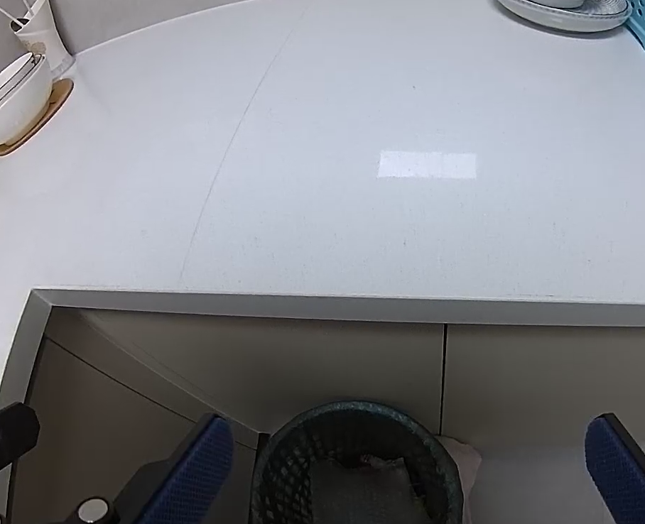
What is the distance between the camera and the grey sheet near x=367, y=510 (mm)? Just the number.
587

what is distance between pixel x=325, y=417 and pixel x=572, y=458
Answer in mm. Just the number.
693

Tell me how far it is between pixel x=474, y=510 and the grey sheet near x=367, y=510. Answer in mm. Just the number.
441

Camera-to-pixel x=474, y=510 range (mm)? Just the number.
859

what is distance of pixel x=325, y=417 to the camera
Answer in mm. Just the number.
590

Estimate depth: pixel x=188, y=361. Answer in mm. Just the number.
558

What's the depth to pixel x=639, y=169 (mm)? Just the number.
300

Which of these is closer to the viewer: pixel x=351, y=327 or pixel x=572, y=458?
pixel x=351, y=327

